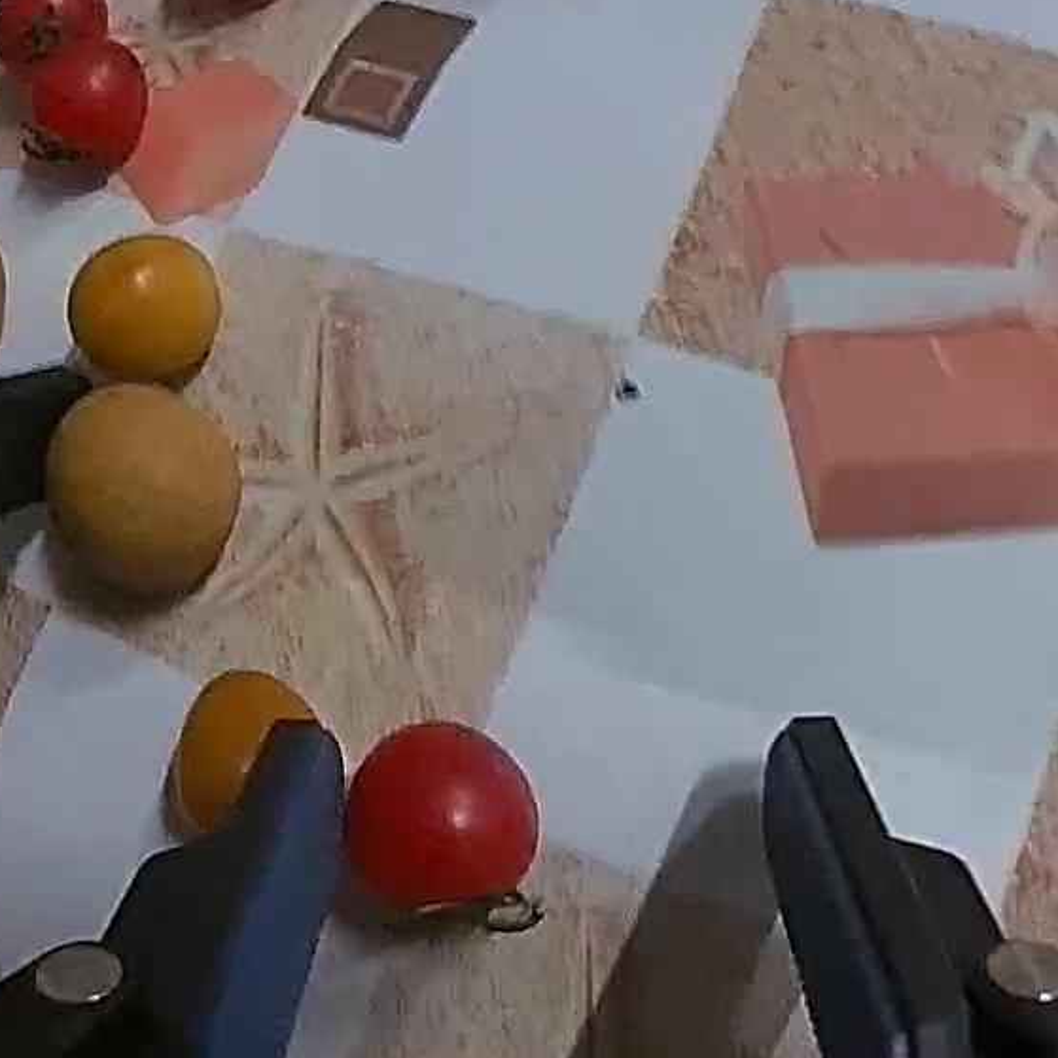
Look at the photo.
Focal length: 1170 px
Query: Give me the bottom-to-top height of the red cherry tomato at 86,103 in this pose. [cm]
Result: It stands 1.6 cm high.
